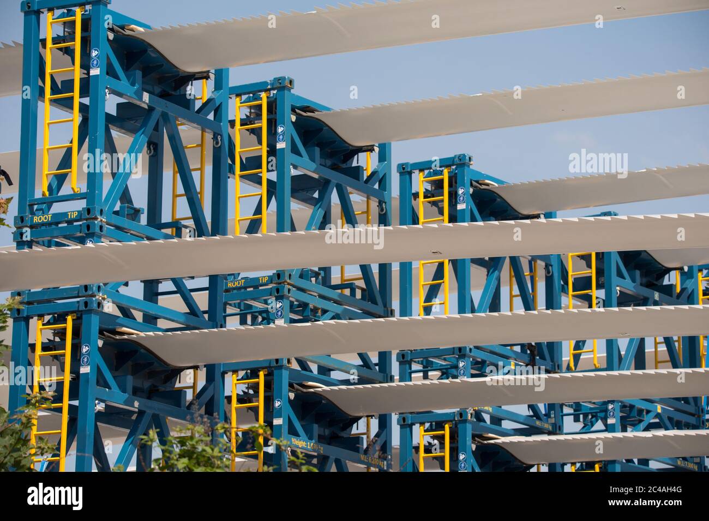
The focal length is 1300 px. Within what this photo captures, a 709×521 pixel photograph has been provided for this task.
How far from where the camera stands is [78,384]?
20.2m

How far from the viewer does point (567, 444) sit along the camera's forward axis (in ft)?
82.8

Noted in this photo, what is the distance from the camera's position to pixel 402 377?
25609 millimetres

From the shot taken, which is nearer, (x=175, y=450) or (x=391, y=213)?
(x=175, y=450)

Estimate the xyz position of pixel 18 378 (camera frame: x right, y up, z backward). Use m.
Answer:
(-5.16, -1.82, -19.89)

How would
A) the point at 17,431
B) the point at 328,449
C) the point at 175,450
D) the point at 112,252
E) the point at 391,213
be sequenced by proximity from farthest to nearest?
the point at 391,213, the point at 328,449, the point at 112,252, the point at 17,431, the point at 175,450

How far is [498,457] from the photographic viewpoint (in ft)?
88.0

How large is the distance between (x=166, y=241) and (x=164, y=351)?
325 centimetres

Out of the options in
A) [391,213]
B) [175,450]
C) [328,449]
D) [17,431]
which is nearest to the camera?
[175,450]

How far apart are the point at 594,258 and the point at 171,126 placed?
36.7 ft

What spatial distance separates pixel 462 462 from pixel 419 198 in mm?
5279

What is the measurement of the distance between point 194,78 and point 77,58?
315 centimetres

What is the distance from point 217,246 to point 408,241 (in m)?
2.83

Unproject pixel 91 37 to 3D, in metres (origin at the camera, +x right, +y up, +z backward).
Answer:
(-4.20, 3.57, -20.73)

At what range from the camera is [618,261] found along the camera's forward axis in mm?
30188

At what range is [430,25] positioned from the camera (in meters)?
20.9

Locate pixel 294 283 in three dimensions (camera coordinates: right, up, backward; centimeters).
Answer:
(-106, -40, -2275)

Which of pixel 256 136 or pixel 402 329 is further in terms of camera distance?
pixel 256 136

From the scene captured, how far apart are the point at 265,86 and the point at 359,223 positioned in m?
7.42

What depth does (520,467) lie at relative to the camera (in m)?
27.3

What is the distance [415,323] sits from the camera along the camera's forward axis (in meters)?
20.7

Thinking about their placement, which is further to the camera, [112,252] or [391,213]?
[391,213]

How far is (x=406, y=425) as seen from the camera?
25281mm
